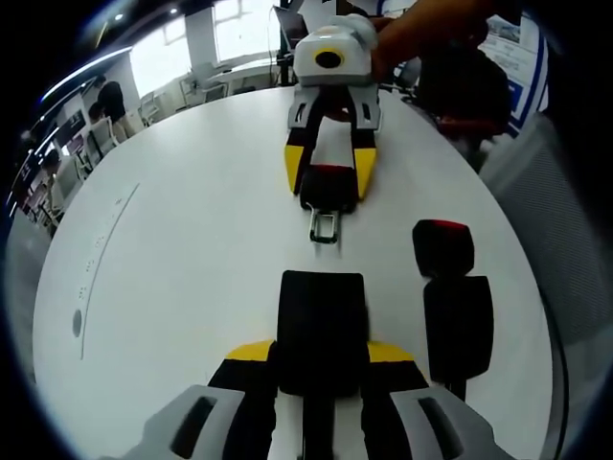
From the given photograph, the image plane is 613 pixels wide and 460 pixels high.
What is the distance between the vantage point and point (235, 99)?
44.1 centimetres

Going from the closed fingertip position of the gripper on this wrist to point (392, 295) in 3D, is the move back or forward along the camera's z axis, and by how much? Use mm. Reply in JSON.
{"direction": "forward", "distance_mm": 24}

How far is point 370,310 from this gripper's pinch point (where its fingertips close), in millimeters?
42

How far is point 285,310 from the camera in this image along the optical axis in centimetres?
10.0

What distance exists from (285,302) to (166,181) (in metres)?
0.272

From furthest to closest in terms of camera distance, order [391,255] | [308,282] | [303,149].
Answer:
[303,149]
[391,255]
[308,282]

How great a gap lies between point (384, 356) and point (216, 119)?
498mm

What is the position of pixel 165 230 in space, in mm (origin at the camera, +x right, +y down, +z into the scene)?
(-166, -17, 178)

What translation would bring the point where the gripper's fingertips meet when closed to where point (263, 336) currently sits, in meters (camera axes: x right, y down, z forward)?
(-0.039, 0.003, 0.010)

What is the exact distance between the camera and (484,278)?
11.0 cm

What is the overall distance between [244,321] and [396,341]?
4.21 inches

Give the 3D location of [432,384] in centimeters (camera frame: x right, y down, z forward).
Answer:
(8.1, 9.6, 9.9)

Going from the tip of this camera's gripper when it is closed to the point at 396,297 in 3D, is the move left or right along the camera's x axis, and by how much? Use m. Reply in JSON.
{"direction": "right", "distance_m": 0.056}

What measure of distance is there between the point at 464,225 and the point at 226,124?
0.422m

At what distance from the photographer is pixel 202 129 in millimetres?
323

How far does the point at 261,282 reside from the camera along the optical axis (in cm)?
14.7

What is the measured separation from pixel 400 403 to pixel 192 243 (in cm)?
19.6

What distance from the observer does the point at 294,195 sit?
0.645ft

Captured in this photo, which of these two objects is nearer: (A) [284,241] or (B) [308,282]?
(B) [308,282]

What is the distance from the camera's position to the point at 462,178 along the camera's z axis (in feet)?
0.727

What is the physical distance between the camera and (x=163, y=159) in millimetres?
271

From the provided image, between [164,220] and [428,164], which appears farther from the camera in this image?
[428,164]

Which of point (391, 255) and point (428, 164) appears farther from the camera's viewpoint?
point (428, 164)

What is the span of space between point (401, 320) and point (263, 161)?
22.8 centimetres

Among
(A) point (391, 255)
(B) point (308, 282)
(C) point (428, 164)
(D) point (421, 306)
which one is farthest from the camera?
(C) point (428, 164)

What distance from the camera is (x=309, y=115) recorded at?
181 millimetres

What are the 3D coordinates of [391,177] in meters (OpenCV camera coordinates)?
(0.086, -0.078, 0.212)
